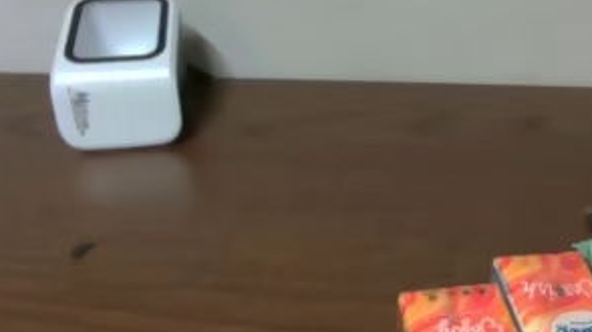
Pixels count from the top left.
- camera range to the point at (93, 330) (meters): 0.36
- depth to the point at (588, 115) (meters): 0.54
- camera proximity the point at (427, 21) vs the point at (290, 248): point at (290, 248)
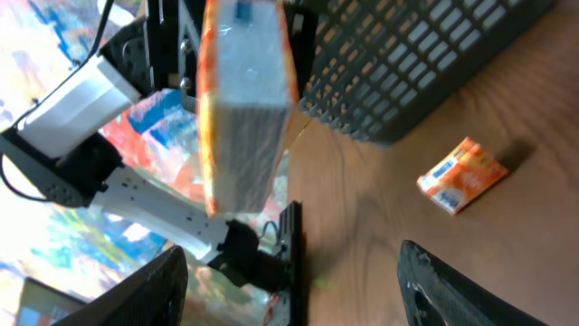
- camera range to the point at (167, 122) (meters): 1.04
- depth to the point at (298, 164) (meters): 0.87
- camera proximity the point at (78, 43) vs the point at (498, 147): point at (498, 147)
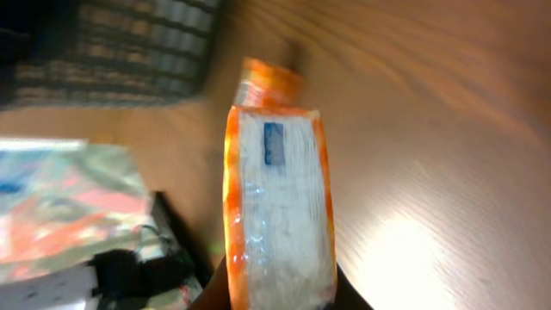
- camera range to the point at (63, 201) (meters): 0.90
- depth to the point at (503, 85) (meters): 0.19
- camera proximity the point at (349, 47) vs the point at (302, 235): point at (302, 235)
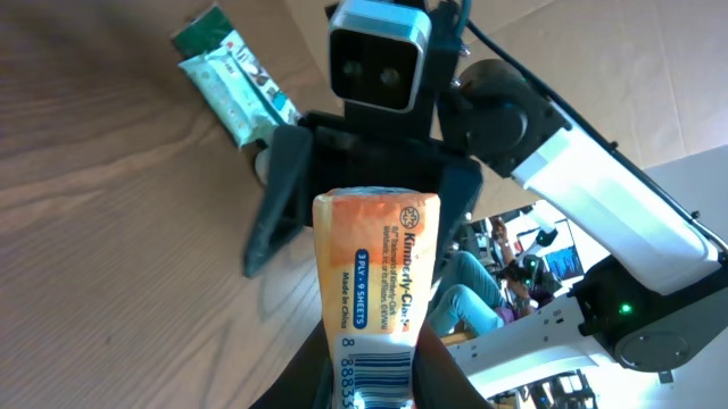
- camera range to the point at (439, 157) (meters): 0.20
- depth to the point at (551, 111) (meters): 0.24
- camera proximity the point at (498, 193) vs the point at (702, 340): point at (702, 340)
